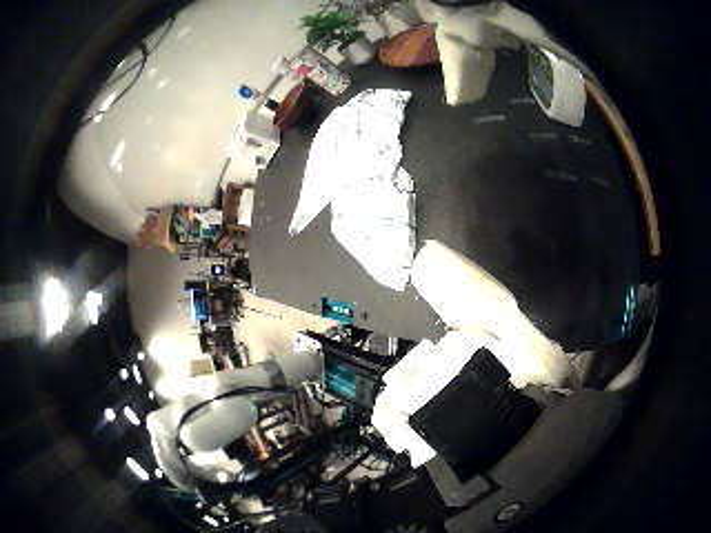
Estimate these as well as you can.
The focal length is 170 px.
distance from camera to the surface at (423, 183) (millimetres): 217
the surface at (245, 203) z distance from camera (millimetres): 1024
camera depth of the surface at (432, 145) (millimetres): 205
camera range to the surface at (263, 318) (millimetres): 2482
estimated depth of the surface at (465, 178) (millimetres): 179
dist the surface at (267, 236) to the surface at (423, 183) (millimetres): 519
